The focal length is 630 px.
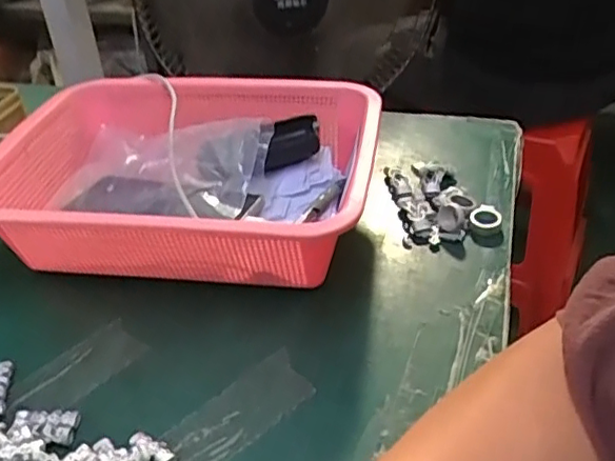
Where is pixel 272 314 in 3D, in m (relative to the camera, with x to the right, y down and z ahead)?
(-0.026, 0.061, 0.458)

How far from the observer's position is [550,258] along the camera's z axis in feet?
4.207

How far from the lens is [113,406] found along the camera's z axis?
40.1 cm

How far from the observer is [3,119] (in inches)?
25.78

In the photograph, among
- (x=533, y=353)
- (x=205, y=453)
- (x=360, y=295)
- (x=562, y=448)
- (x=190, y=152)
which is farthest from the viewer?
(x=190, y=152)

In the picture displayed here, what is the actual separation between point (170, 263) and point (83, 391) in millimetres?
107

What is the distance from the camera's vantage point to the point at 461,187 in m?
0.560

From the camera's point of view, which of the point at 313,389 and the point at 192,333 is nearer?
the point at 313,389

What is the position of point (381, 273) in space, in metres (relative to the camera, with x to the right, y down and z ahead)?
(0.057, 0.033, 0.483)

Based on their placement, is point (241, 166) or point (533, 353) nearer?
point (533, 353)

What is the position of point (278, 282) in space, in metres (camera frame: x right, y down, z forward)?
(-0.021, 0.039, 0.467)

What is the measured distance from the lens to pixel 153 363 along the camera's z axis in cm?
43.0

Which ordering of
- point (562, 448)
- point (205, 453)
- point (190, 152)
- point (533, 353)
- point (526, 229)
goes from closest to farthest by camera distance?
1. point (562, 448)
2. point (533, 353)
3. point (205, 453)
4. point (190, 152)
5. point (526, 229)

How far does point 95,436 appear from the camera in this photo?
0.385 m

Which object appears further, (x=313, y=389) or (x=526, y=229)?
(x=526, y=229)

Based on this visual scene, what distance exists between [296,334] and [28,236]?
20.5 centimetres

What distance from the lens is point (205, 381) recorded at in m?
0.416

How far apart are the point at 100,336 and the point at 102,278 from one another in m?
0.065

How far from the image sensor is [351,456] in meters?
0.369

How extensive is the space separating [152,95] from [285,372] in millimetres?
307

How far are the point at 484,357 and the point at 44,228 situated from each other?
1.036 ft

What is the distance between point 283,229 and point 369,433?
0.135m

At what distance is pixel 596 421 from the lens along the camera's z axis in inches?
11.69
